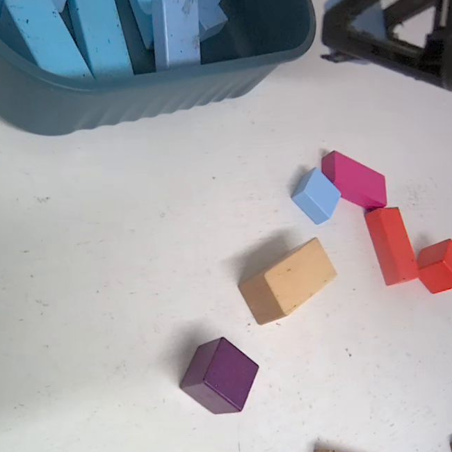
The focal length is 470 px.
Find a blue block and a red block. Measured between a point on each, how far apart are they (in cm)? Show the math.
Blue block: at (91, 3), depth ≈ 30.3 cm
Red block: at (388, 232), depth ≈ 39.2 cm
Gap in the image plane ≈ 26.5 cm
Depth gap = 39.2 - 30.3 = 8.9 cm
Distance = √(gap in the image plane² + depth gap²) = √(26.5² + 8.9²) = 28.0 cm
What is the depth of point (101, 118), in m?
0.279
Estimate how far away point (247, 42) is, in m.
0.381
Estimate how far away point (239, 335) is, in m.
0.309
